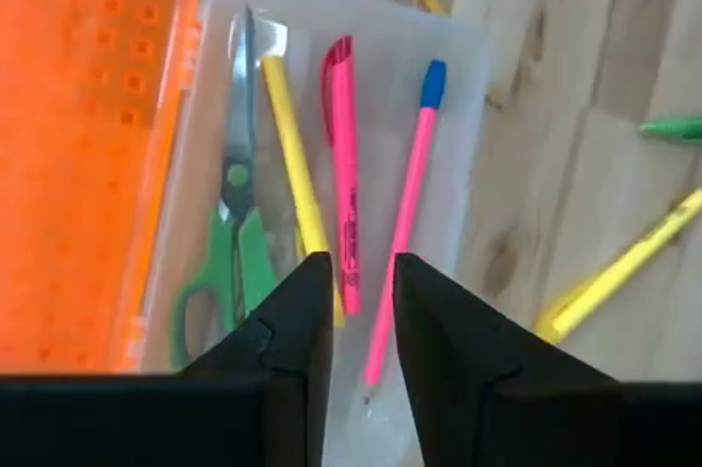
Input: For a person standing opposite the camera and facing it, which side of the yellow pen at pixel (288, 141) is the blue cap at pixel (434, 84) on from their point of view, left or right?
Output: left
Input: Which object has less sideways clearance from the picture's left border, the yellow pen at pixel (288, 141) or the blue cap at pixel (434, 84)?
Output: the yellow pen
